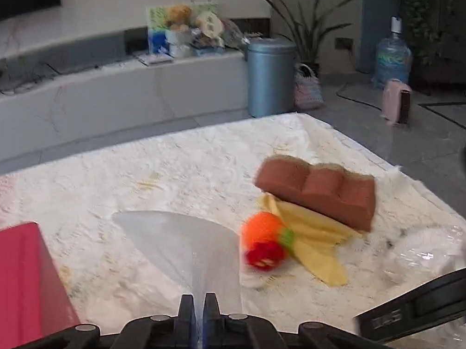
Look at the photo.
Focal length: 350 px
Q1. How wide do my fingers need to spread to hold the sponge seen at (315, 191) in centimetres? Digits only.
A1. 4.3

Q2. Next: the sponge seen at (315, 191) or the counter seen at (107, 189), which is closer to the camera?
A2. sponge

Q3. What's the straight distance from the counter seen at (107, 189) over to the sponge seen at (315, 191) in centimetres? Digits only.
A3. 25.1

